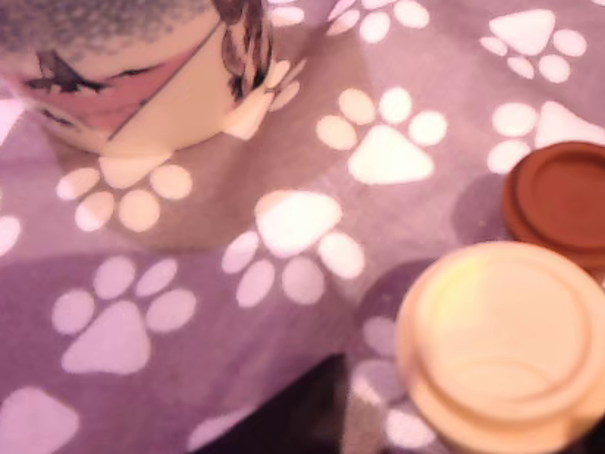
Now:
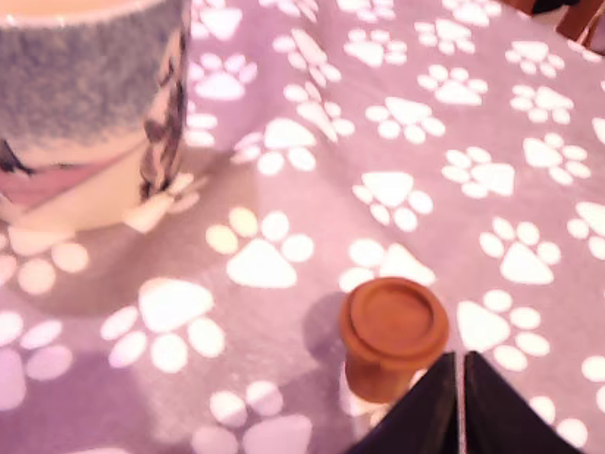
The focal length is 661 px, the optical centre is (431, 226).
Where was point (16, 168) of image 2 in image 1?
[80, 85]
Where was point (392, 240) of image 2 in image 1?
[543, 97]
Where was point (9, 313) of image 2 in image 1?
[117, 258]
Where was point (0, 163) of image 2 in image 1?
[60, 83]
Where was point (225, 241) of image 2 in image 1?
[340, 134]
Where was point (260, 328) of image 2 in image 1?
[403, 234]
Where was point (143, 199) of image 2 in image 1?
[237, 99]
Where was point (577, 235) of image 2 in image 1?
out of view
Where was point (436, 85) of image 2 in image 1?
out of view
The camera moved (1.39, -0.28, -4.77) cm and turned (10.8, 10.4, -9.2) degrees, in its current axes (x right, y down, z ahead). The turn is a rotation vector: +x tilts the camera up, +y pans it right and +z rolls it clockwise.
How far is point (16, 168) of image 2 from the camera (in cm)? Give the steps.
In image 1: (80, 85)
Lens distortion: small
Corrected for the turn = (80, 85) rotated by (-10.8, -10.4, 9.2) degrees = (-56, 134)
Parallax in x = -56 - 16 = -72 px
Pixels from centre = -56 - 431 = -487 px
Depth = (focal length · move right - pixels from centre · move ahead) / parallax = (661 · 1.39 - (-487) · (-4.77)) / (-72) = (918.79 - 2322.99) / (-72) = -1404.2 / (-72) = 19.5 cm
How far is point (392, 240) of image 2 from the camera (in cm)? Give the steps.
In image 1: (543, 97)
Lens distortion: small
Corrected for the turn = (543, 97) rotated by (-10.8, -10.4, 9.2) degrees = (430, 233)
Parallax in x = 430 - 392 = 38 px
Pixels from centre = 430 - 431 = -1 px
Depth = (focal length · move right - pixels from centre · move ahead) / parallax = (661 · 1.39 - (-1) · (-4.77)) / 38 = (918.79 - 4.77) / 38 = 914.02 / 38 = 24.1 cm
